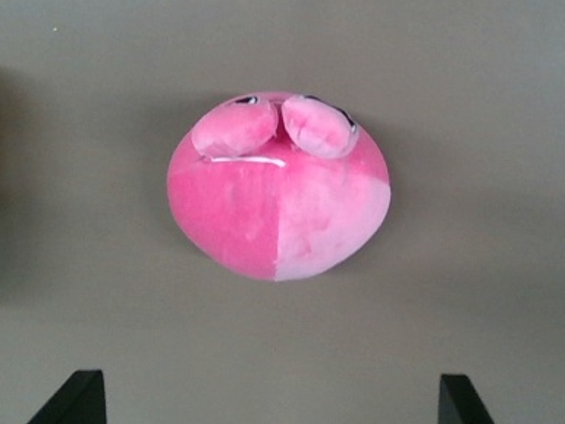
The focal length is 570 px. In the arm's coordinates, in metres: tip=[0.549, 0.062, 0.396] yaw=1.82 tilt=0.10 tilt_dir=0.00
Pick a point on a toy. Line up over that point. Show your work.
Toy: pixel (278, 179)
Where the gripper would land: (306, 185)
Error right in the picture ~ -0.021 m
Error up in the picture ~ 0.005 m
Picture right, in the arm's axes = (cos(yaw), sin(yaw)) = (cos(1.82), sin(1.82)) = (-0.247, 0.969)
Picture up, in the arm's axes = (-sin(yaw), cos(yaw)) = (-0.969, -0.247)
Move = error right * picture right + error up * picture up = -0.021 * (-0.247, 0.969) + 0.005 * (-0.969, -0.247) = (0.000, -0.022) m
Goal = tip + move = (0.549, 0.062) + (0.000, -0.022) = (0.549, 0.040) m
Length of the move = sqrt(0.000**2 + (-0.022)**2) = 0.022 m
Lined up before moving (within 0.02 m)? 0.022 >= 0.02, so no
